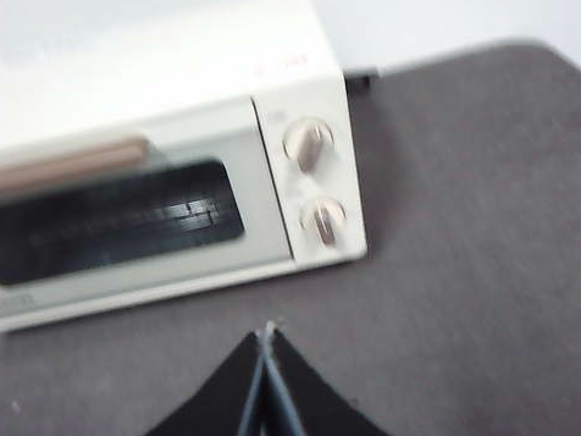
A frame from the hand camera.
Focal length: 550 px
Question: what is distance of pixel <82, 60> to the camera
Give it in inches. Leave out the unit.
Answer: 19.0

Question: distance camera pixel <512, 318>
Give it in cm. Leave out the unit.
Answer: 44.5

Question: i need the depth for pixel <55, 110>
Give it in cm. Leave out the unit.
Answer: 41.2

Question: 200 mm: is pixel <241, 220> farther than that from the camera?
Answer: Yep

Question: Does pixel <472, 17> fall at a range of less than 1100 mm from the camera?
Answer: Yep

